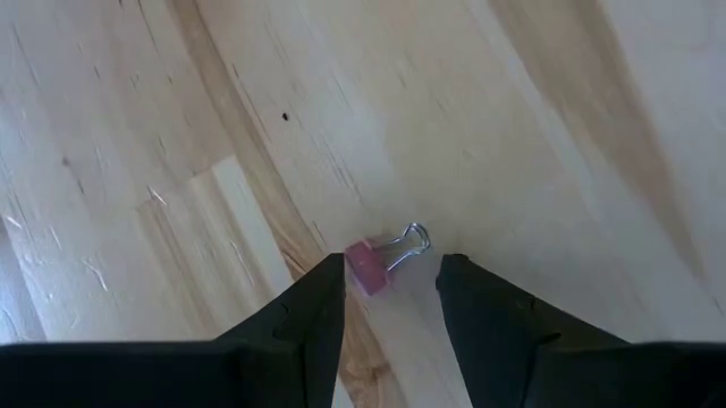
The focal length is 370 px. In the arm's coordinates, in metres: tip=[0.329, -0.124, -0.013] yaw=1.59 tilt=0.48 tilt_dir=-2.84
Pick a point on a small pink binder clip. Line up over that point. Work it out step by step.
Small pink binder clip: pixel (365, 269)
Spot straight below the gripper: (399, 271)
Error right in the image ≈ -0.010 m
Error up in the image ≈ 0.001 m
Image right, in the arm's axes = (cos(yaw), sin(yaw)) = (cos(1.59), sin(1.59)) = (-0.019, 1.000)
Image up, in the arm's axes = (-sin(yaw), cos(yaw)) = (-1.000, -0.019)
Move = error right · image right + error up · image up = -0.010 · (-0.019, 1.000) + 0.001 · (-1.000, -0.019) = (-0.001, -0.010) m
Target = tip + move = (0.329, -0.124) + (-0.001, -0.010) = (0.328, -0.134) m
Length of the move = √((-0.001)² + (-0.010)²) = 0.010 m
Lined up already (within 0.02 m)? 0.010 < 0.02, so yes
